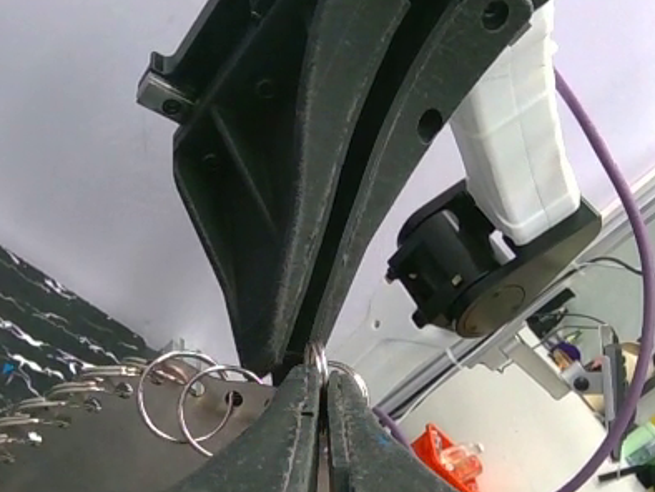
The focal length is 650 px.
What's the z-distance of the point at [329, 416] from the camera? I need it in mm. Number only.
112
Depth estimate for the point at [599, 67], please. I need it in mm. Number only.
761
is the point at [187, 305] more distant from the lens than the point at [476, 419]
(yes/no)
no
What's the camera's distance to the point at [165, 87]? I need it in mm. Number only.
199
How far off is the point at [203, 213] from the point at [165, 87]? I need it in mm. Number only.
40
